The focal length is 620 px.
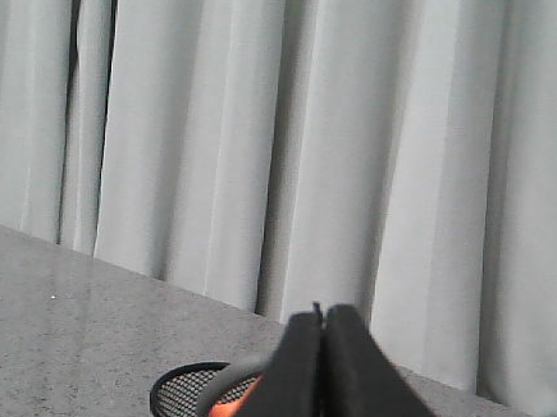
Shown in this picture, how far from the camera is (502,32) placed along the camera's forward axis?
0.64 metres

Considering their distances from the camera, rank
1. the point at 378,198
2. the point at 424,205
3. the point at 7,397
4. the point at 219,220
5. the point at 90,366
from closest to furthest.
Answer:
the point at 7,397 → the point at 90,366 → the point at 424,205 → the point at 378,198 → the point at 219,220

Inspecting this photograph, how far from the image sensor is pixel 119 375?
0.61 m

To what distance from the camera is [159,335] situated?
2.306ft

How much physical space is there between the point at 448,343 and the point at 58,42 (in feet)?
2.19

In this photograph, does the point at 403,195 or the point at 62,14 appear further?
the point at 62,14

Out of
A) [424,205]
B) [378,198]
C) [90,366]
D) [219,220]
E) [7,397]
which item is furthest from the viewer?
[219,220]

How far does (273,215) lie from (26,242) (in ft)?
1.27

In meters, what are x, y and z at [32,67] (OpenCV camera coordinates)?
(-0.352, -0.204, 0.931)

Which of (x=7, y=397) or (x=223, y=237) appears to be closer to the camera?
(x=7, y=397)

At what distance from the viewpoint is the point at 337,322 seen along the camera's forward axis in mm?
104

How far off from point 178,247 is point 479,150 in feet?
1.44

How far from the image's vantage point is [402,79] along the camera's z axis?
2.303ft

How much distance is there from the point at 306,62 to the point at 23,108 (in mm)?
468

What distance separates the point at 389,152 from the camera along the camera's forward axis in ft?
2.38

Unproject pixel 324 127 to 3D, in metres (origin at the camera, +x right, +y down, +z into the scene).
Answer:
(0.053, -0.094, 0.719)

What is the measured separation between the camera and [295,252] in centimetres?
76.1

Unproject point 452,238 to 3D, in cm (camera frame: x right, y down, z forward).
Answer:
(18.7, 3.2, 66.2)

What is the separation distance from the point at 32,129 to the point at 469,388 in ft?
2.29

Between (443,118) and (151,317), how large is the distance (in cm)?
40.1

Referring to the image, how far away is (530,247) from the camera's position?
0.67 m

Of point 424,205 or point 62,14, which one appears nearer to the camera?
point 424,205

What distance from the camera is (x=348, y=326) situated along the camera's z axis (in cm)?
10.3
